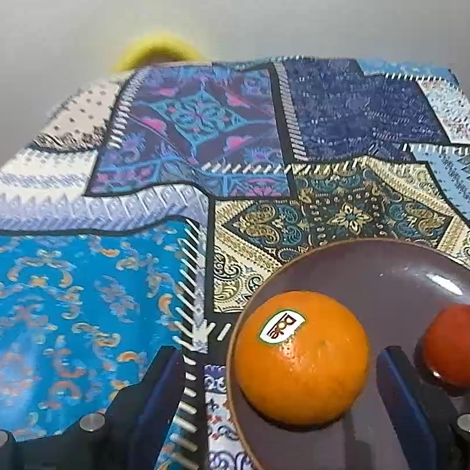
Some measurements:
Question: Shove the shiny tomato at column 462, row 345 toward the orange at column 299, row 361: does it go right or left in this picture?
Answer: left

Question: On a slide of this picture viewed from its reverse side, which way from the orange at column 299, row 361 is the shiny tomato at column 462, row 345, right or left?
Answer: left

